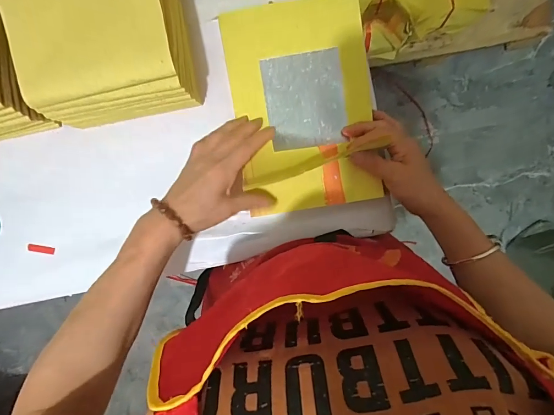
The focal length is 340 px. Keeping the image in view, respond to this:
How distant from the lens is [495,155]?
1304 millimetres

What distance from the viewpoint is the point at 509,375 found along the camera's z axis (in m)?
0.156

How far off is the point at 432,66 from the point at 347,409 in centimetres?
138.1

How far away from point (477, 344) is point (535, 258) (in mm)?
1272

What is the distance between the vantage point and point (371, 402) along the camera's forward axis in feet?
0.509

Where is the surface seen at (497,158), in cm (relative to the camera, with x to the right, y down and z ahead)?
(84.5, -18.7, 130.3)

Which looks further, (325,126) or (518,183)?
(518,183)

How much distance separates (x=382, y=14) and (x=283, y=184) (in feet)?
2.575

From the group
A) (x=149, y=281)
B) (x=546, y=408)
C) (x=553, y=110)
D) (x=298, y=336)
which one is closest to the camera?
(x=546, y=408)

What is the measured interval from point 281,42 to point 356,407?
0.372 meters

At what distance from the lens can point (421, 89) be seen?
1.290 m

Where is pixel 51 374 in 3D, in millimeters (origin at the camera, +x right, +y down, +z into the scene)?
(-186, 138, 280)

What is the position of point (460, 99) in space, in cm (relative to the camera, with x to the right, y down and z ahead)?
(70.1, -41.2, 130.3)

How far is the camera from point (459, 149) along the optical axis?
4.338 feet

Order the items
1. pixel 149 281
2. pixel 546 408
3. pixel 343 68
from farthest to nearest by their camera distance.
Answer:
pixel 343 68 > pixel 149 281 > pixel 546 408

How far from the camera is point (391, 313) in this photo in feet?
0.665

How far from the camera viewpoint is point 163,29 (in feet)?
1.078

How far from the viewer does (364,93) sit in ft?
1.283

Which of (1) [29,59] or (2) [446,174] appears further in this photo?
(2) [446,174]

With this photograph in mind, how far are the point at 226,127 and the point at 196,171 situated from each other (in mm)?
69

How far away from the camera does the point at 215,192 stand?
0.337 metres

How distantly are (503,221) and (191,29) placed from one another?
1340 mm
